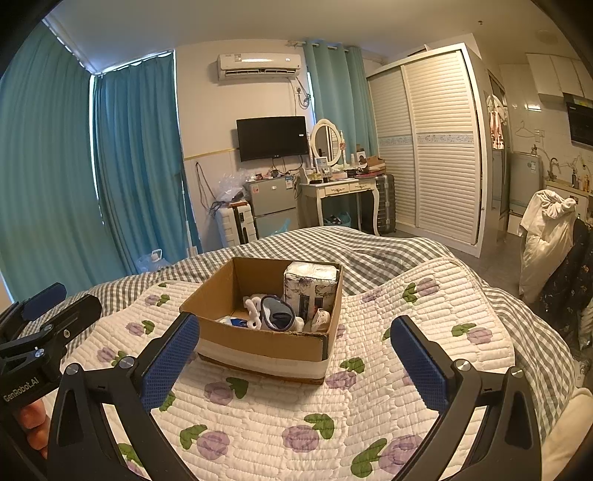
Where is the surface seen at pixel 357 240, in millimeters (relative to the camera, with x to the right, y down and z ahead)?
(178, -25, 656)

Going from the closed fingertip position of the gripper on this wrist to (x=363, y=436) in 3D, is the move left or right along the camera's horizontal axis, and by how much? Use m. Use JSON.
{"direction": "right", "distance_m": 0.070}

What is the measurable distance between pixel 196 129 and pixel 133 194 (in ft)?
2.891

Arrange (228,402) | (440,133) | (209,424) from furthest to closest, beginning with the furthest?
(440,133) > (228,402) > (209,424)

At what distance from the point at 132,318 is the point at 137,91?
2.366 metres

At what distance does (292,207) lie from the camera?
2.089 metres

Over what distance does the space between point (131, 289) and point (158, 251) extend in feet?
4.279

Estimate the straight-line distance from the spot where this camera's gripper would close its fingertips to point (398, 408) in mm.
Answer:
180

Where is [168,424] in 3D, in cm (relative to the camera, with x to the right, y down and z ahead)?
(-17.9, 24.7, 20.9)

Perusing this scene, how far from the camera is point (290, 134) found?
2.138m

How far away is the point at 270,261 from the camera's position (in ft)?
1.428

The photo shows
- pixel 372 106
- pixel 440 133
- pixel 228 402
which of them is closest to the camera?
pixel 228 402

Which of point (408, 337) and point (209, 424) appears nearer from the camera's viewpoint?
point (408, 337)

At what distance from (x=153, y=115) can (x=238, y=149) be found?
38.71 inches

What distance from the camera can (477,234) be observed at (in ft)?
5.433

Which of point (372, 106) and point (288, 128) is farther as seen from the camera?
point (372, 106)

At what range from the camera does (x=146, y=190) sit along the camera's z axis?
1819 millimetres

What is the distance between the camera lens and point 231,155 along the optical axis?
203.3 cm

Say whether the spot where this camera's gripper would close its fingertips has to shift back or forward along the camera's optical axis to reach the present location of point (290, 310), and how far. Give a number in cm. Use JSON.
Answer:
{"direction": "forward", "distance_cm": 15.3}

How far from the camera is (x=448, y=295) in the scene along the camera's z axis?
331mm

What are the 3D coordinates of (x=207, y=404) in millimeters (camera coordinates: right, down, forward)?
(-126, 221, 252)

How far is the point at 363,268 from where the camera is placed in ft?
1.706

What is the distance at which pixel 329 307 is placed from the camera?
1.166 feet

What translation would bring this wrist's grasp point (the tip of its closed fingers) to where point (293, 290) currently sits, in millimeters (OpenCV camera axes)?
(-5, 29, 231)

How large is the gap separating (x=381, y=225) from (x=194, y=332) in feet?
8.592

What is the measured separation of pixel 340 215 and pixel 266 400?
7.858ft

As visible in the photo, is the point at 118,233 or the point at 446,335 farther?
the point at 118,233
